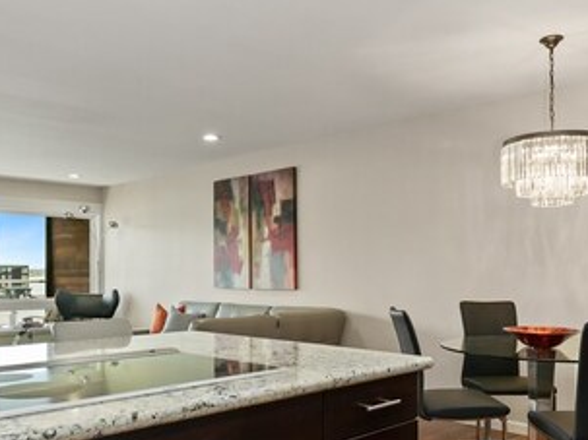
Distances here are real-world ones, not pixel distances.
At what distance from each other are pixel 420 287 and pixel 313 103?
1.75 m

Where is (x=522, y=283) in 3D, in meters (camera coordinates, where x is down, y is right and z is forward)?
(0.48, 1.66, 4.41)

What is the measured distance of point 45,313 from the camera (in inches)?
318

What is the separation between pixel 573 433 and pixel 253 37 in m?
2.53

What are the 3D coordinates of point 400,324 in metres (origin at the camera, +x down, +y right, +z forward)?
(0.63, 0.63, 3.53)

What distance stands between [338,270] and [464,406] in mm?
2563

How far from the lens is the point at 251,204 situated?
21.2 feet

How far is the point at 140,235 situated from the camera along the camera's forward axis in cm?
801

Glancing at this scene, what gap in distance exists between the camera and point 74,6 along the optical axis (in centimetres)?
289

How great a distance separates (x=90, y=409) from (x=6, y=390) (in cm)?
35

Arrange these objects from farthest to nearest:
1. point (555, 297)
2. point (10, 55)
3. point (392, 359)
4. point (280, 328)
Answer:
point (280, 328) → point (555, 297) → point (10, 55) → point (392, 359)

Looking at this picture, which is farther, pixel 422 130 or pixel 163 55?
pixel 422 130

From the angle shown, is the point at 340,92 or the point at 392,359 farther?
the point at 340,92

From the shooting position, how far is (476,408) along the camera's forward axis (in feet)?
10.5

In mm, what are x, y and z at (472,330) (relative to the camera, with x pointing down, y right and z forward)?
(775, 1224, 4129)

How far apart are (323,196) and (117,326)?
10.3 feet

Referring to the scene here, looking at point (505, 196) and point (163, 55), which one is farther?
point (505, 196)

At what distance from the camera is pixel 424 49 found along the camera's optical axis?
3555mm

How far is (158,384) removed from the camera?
147cm

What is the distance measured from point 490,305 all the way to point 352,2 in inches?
91.8

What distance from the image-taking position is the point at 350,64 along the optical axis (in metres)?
3.79

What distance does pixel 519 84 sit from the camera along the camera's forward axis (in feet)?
13.9

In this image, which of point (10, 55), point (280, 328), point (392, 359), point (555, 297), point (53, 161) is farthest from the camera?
point (53, 161)
